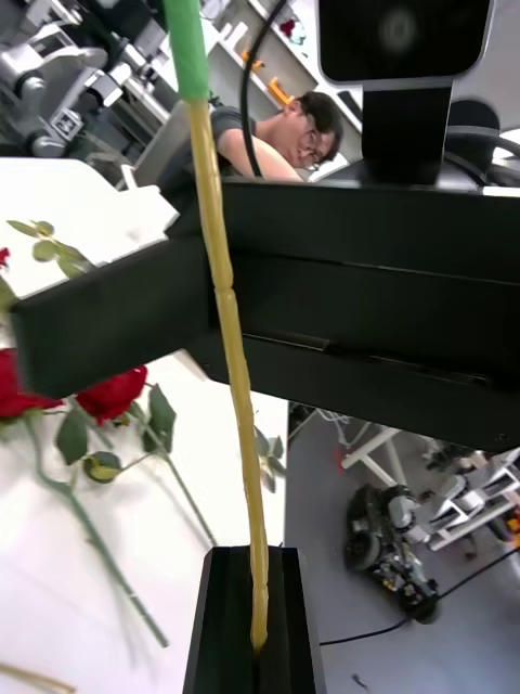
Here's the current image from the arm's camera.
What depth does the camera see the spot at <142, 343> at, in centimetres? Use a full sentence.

The z-distance from the camera to the spot at <142, 343> is 10.6 cm.

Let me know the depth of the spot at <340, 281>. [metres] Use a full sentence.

The spot at <340, 281> lies at roughly 0.108 m from the camera.

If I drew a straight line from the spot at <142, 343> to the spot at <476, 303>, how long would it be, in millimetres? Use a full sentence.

The direct distance between the spot at <142, 343> and the spot at <476, 303> works out to 80 mm.

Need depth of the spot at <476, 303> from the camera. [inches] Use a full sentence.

From where the picture was taken, the spot at <476, 303> is about 3.8 in away.

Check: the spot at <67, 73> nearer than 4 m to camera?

yes

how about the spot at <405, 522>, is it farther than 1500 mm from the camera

yes

